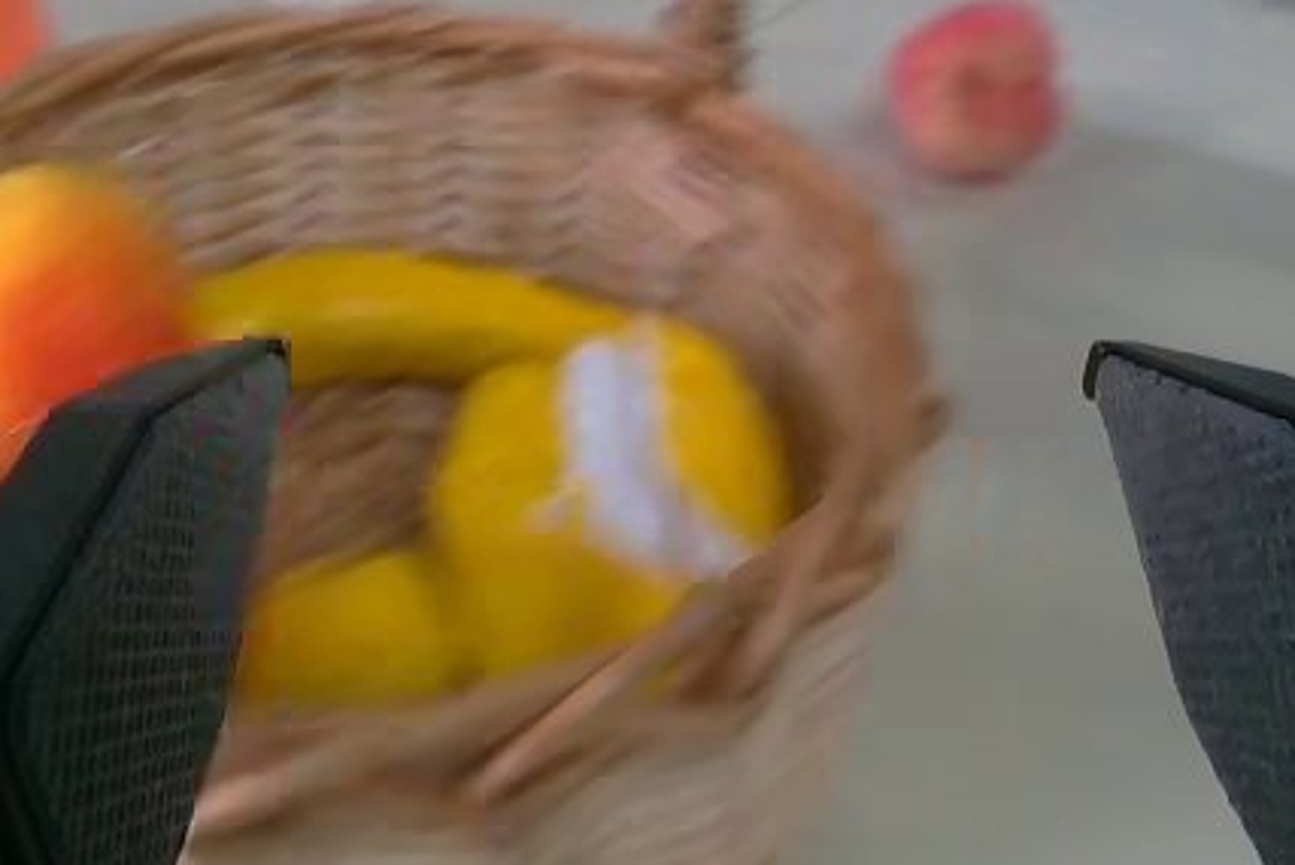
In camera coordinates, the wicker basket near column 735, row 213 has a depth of 25.4 cm.
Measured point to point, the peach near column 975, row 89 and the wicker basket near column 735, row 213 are 17.7 cm apart.
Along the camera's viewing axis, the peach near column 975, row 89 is 39.3 cm out.
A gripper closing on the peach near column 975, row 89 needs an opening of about 5.8 cm.
